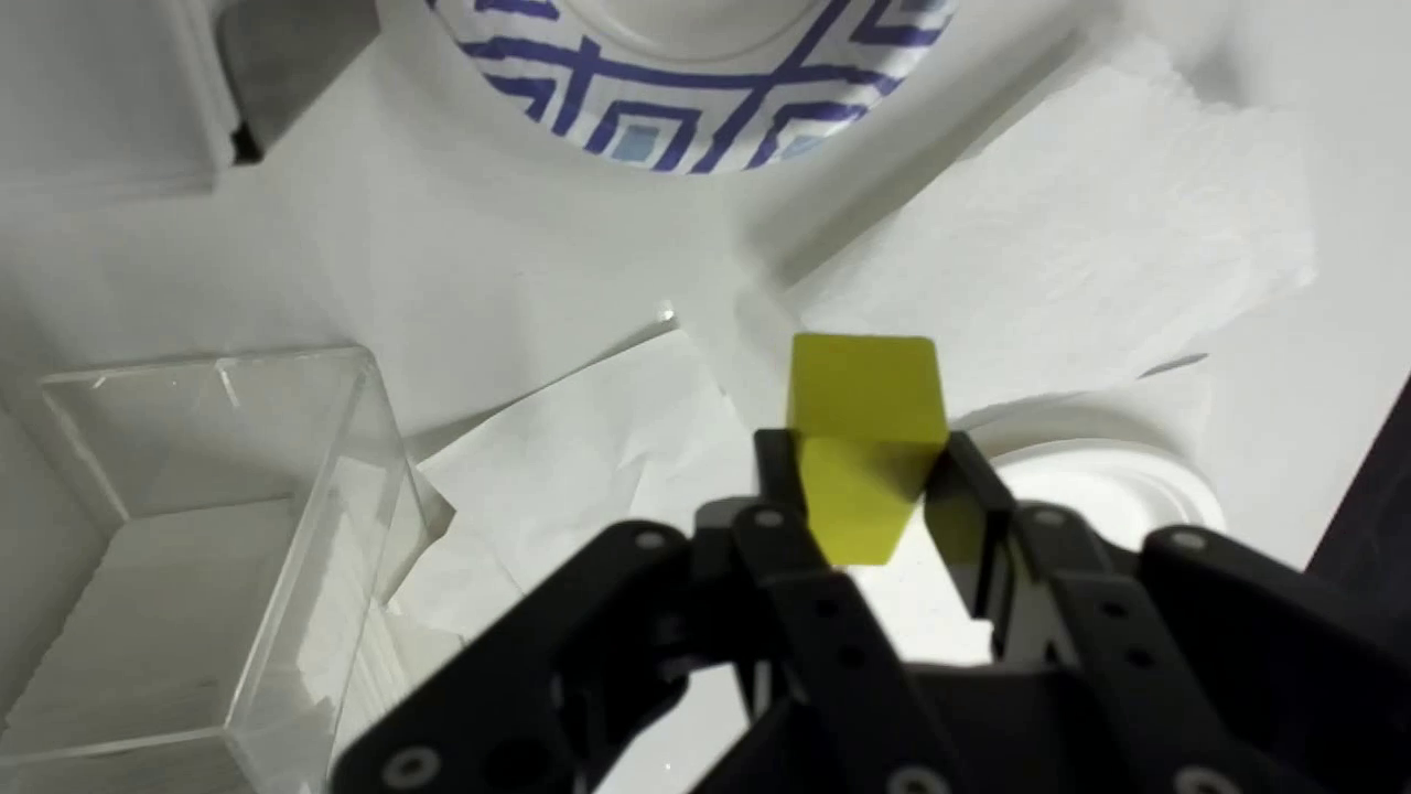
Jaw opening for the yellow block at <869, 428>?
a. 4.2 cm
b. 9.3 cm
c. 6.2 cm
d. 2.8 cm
d.
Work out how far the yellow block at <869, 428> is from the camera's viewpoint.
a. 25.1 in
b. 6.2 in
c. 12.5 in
b.
